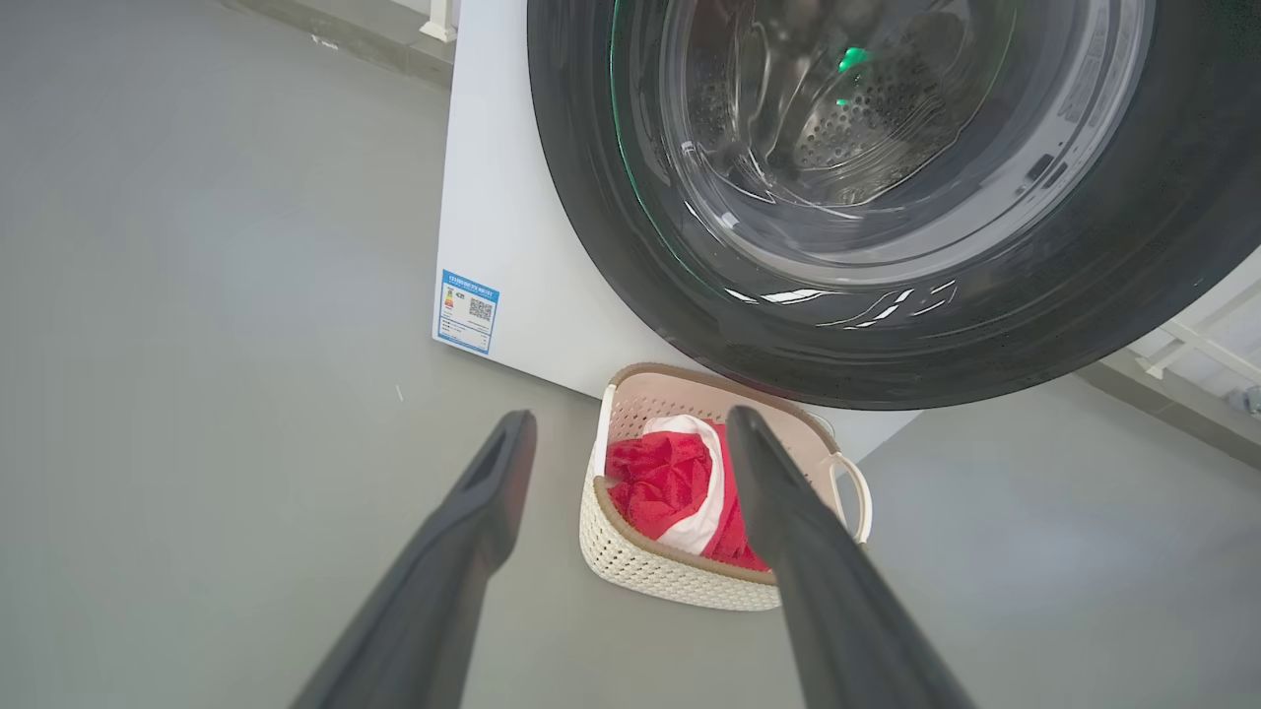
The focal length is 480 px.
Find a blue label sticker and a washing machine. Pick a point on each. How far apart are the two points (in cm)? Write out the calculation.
Blue label sticker: at (466, 298), depth ≈ 55.9 cm
Washing machine: at (864, 203), depth ≈ 44.7 cm
Difference across the image ≈ 41.6 cm
Depth difference = 55.9 - 44.7 = 11.2 cm
Straight-line distance = √(difference across the image² + depth difference²) = √(41.6² + 11.2²) = 43.1 cm
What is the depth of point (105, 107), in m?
0.704
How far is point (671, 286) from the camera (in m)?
0.448
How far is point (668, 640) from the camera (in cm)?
46.8
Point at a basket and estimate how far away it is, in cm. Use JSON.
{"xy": [654, 390], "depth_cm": 55.7}
